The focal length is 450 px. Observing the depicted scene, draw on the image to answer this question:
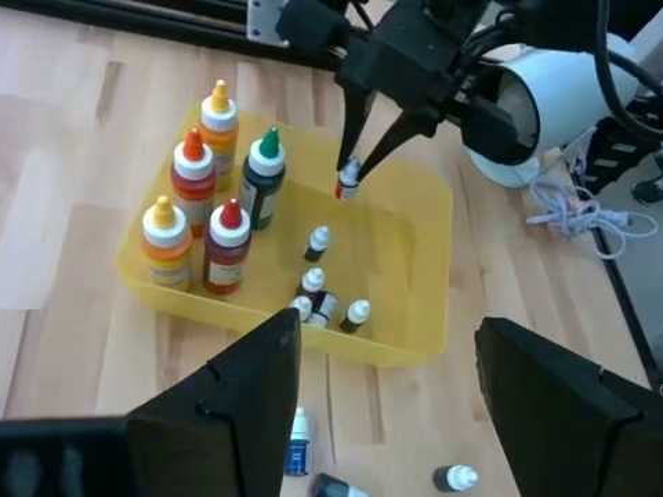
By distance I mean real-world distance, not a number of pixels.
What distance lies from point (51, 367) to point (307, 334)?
18.6cm

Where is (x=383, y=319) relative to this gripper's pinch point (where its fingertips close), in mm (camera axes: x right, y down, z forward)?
(34, 47, 312)

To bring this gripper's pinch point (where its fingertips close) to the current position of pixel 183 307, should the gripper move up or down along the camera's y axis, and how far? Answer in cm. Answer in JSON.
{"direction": "down", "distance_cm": 2.4}

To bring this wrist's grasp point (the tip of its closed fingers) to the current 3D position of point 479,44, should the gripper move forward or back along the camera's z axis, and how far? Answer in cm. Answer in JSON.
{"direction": "forward", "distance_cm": 17.1}

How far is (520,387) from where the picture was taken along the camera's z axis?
83 mm

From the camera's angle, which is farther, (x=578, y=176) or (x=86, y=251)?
(x=578, y=176)

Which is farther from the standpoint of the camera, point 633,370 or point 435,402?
point 633,370

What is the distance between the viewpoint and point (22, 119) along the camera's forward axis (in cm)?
41.9

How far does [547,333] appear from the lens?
463mm

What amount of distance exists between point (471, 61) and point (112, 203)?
31.8 centimetres

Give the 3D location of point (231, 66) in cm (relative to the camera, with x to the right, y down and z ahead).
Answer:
(-11.5, -20.9, 52.2)

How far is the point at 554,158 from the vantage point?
0.603 metres

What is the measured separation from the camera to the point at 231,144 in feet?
1.262

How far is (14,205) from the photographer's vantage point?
380 millimetres

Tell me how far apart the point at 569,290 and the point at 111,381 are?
1.540ft

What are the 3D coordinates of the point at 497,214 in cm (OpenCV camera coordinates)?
(20.0, -4.0, 52.6)

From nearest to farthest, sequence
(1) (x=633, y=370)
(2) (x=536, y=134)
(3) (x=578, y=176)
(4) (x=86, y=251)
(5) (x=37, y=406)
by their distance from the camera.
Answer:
(5) (x=37, y=406)
(4) (x=86, y=251)
(2) (x=536, y=134)
(1) (x=633, y=370)
(3) (x=578, y=176)

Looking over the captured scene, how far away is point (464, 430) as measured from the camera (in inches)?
15.34

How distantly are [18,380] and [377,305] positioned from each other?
0.940 feet

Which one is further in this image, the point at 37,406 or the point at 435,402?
the point at 435,402

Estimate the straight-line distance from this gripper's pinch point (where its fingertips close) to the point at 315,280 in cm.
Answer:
26.9

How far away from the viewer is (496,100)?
1.597 ft

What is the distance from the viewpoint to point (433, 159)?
0.541 meters

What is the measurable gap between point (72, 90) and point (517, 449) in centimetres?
50.4

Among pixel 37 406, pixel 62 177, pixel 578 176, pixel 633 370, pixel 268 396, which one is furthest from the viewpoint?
pixel 578 176

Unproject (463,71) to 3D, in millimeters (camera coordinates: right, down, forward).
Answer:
(85, -114, 283)

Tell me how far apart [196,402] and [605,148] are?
2.706ft
